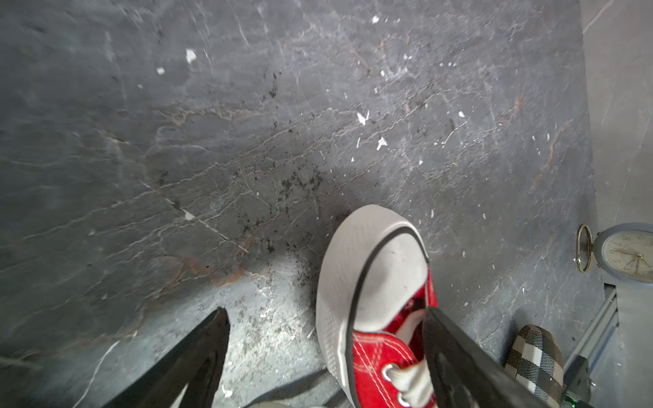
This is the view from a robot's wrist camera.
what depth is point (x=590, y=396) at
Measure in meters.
It's about 0.335 m away.
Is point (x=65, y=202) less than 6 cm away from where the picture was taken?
no
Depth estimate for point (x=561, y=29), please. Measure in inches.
Roughly 13.9 in from the viewpoint.
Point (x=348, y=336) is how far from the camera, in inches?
Its depth is about 4.2 in.
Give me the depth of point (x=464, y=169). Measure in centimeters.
Somewhere near 22.9 cm.
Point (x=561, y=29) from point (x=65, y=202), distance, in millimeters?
Best guess: 593 mm.
